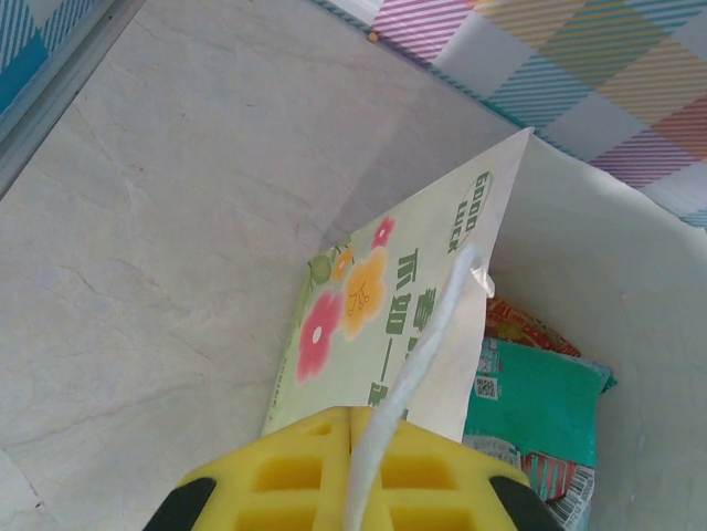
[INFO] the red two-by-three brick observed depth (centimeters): Not visible
